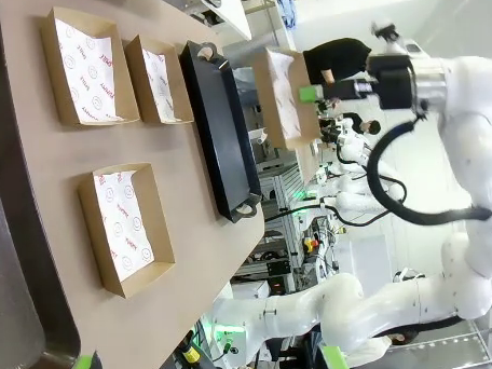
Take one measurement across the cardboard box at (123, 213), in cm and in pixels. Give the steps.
True span ≈ 15.5 cm
Edges: (112, 167), (143, 288)
Span in pixels = √((143 - 112)² + (288 - 167)²) = 125 px
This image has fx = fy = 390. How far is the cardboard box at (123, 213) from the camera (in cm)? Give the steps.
Depth = focal length · true span / span in pixels = 390 · 15.5 / 125 = 48.4 cm
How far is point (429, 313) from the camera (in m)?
0.745
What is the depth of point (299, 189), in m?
2.828
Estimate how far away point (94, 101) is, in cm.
45.4
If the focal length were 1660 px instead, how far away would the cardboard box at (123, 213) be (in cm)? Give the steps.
Depth = focal length · true span / span in pixels = 1660 · 15.5 / 125 = 205.8 cm
